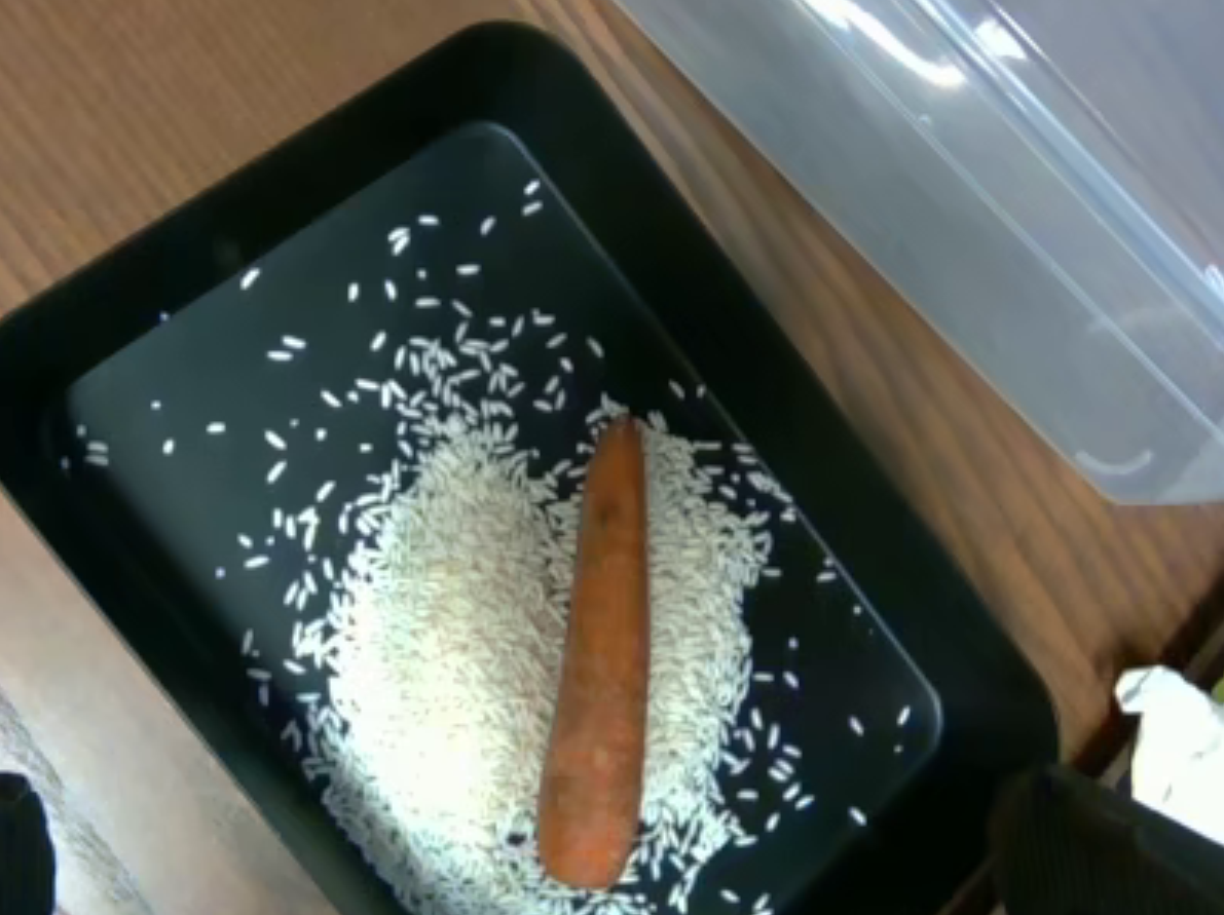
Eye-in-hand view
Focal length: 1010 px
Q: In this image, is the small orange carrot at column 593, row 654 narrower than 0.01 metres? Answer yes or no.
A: no
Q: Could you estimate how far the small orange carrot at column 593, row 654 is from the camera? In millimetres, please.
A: 272 millimetres
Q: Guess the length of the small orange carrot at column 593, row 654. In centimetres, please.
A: 13.1 centimetres
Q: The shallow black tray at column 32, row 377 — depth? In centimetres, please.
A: 25.7 centimetres
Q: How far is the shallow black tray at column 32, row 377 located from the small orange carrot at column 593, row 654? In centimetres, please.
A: 16.4 centimetres
